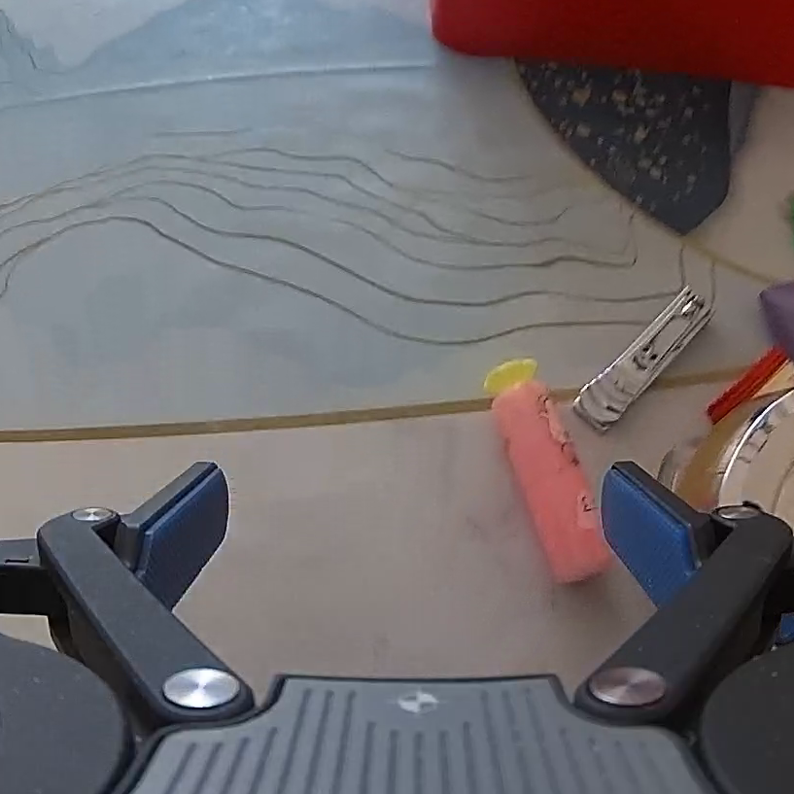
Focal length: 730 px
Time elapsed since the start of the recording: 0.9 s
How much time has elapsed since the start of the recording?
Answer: The elapsed time is 0.9 s.
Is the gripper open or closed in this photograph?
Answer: The gripper is open.
Give your best guess for how wide the pink tube at (544, 487) is. [inches] Answer in JSON.
Answer: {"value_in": 0.7}
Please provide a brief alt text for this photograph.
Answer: Robot gripper above assorted tabletop items
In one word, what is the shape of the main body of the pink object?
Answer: Cylindrical
